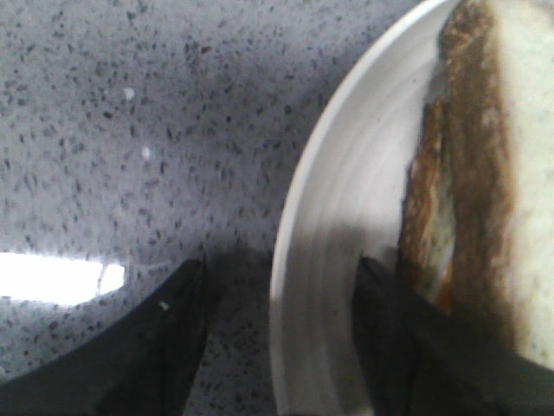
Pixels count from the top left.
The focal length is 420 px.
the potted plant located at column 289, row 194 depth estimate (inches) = Can't see any potted plant
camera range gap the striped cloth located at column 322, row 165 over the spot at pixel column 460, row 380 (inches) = Not in the image
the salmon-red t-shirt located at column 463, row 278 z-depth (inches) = Not found
